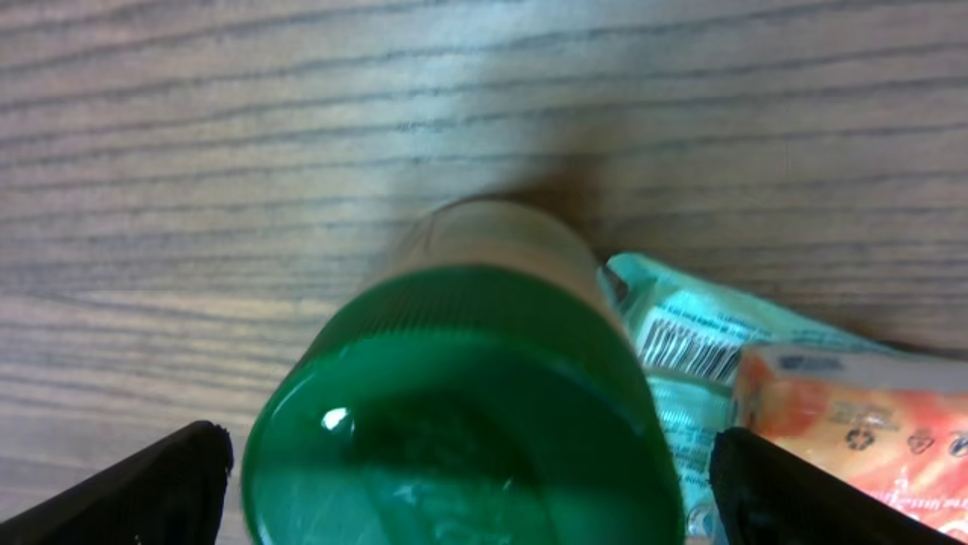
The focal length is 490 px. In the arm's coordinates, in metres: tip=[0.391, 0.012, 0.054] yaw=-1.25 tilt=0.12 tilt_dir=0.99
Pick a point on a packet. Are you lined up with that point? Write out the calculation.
Packet: at (862, 411)
Spot straight below the gripper: (494, 320)
Error right in the image ≈ 0.084 m
Error up in the image ≈ -0.002 m
Image right, in the arm's axes = (cos(yaw), sin(yaw)) = (cos(-1.25), sin(-1.25)) = (0.315, -0.949)
Image up, in the arm's axes = (-sin(yaw), cos(yaw)) = (0.949, 0.315)
Move = error right × image right + error up × image up = 0.084 × (0.315, -0.949) + (-0.002) × (0.949, 0.315) = (0.025, -0.080) m
Goal = tip + move = (0.391, 0.012) + (0.025, -0.080) = (0.416, -0.068) m
Length of the move = √(0.025² + (-0.080)²) = 0.084 m
Lined up (within 0.02 m)? 0.084 ≥ 0.02, so no
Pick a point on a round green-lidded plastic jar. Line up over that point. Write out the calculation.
Round green-lidded plastic jar: at (459, 429)
Spot straight below the gripper: (494, 320)
Error right in the image ≈ -0.001 m
Error up in the image ≈ 0.022 m (measured parallel to the ground, though from here the point appears below the landing spot)
Image right, in the arm's axes = (cos(yaw), sin(yaw)) = (cos(-1.25), sin(-1.25)) = (0.315, -0.949)
Image up, in the arm's axes = (-sin(yaw), cos(yaw)) = (0.949, 0.315)
Move = error right × image right + error up × image up = -0.001 × (0.315, -0.949) + 0.022 × (0.949, 0.315) = (0.021, 0.008) m
Goal = tip + move = (0.391, 0.012) + (0.021, 0.008) = (0.412, 0.020) m
Length of the move = √(0.021² + 0.008²) = 0.022 m
Lined up before moving (within 0.02 m)? 0.022 ≥ 0.02, so no
